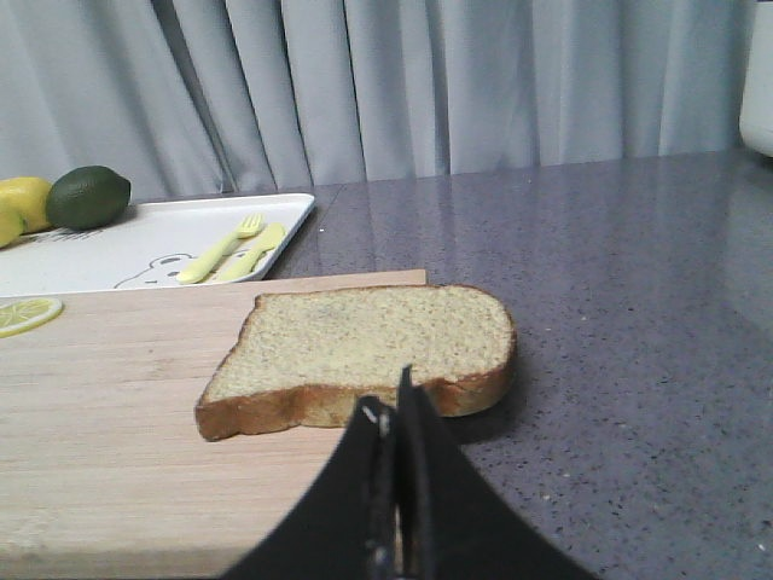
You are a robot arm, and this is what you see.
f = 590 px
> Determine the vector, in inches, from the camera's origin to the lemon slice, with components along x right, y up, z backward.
(-9.5, -1.0, -15.9)
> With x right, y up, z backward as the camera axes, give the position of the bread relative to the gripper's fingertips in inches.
(-1.5, -0.2, -6.7)
